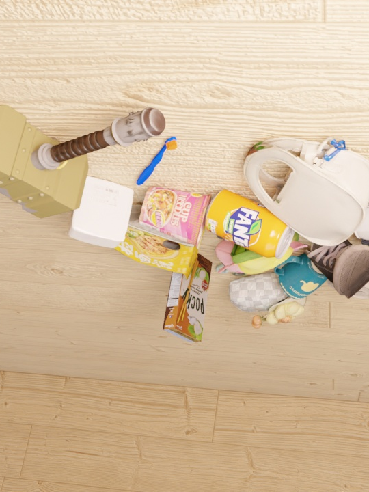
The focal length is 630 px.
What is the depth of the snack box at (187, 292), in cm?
136.4
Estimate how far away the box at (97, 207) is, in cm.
111.8
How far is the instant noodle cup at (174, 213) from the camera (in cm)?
110.4
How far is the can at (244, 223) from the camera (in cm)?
107.0
